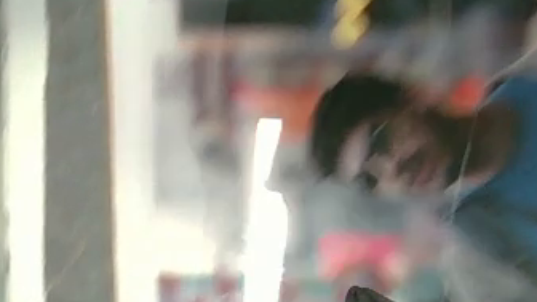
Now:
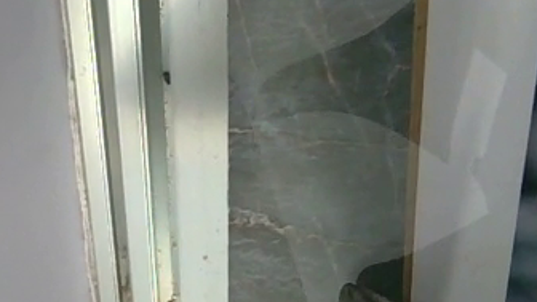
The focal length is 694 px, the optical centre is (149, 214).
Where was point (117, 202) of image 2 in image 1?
out of view
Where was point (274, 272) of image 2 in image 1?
out of view
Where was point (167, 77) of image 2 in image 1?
out of view
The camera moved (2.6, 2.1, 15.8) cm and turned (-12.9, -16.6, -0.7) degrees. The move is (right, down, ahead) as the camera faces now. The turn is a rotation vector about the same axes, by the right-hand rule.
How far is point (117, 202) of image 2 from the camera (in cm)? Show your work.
Same point in image 1: out of view, so can't triangulate
Depth ≈ 22.7 cm
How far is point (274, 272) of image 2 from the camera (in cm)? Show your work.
Same point in image 1: out of view, so can't triangulate
Depth ≈ 15.9 cm
